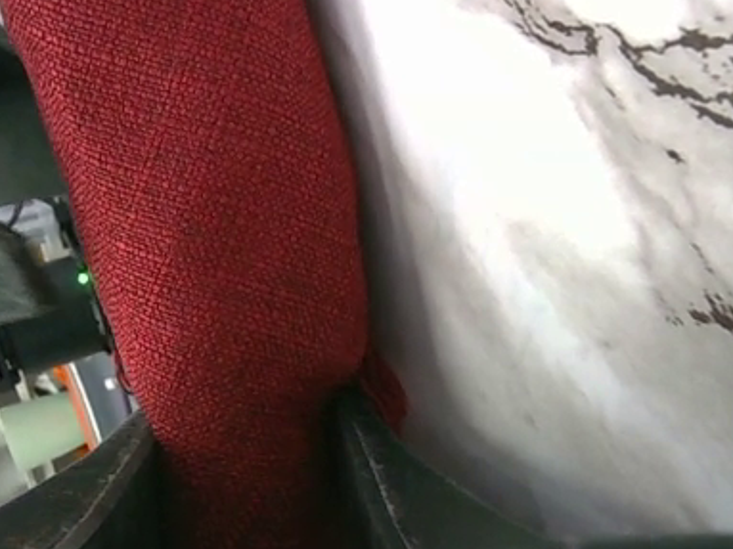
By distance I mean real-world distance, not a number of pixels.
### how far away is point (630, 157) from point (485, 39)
24 mm

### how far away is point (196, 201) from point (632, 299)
59 mm

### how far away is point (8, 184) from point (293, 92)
86 mm

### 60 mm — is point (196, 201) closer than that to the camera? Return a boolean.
False

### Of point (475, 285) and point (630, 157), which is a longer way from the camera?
Point (475, 285)

